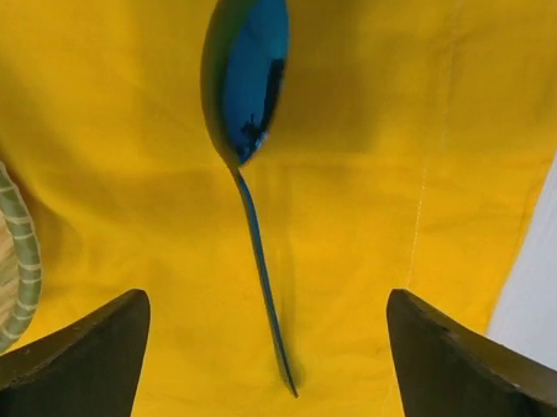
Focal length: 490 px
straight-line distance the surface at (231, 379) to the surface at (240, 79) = 17.3 cm
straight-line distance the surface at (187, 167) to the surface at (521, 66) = 11.8 cm
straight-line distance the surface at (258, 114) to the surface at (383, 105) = 4.9 cm
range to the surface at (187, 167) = 17.8 cm
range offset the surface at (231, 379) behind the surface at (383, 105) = 8.7 cm
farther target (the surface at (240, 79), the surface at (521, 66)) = The surface at (521, 66)
